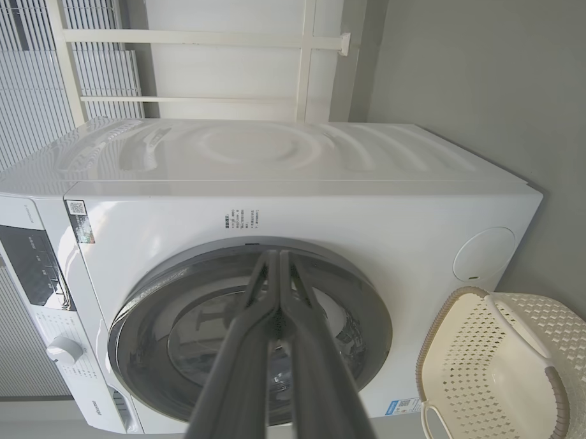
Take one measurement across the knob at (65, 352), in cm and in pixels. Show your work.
True span: about 5.3 cm
Endpoints: (52, 341), (75, 361)
Apparent span = sqrt((75 - 52)^2 + (361 - 341)^2) = 30 px
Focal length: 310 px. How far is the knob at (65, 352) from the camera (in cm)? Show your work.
Depth = focal length * true span / apparent span = 310 * 5.3 / 30 = 54.8 cm
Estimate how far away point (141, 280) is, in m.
0.471
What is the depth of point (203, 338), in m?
0.562
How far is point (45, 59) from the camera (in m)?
1.126
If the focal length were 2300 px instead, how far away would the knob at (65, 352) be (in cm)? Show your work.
Depth = focal length * true span / apparent span = 2300 * 5.3 / 30 = 406.3 cm
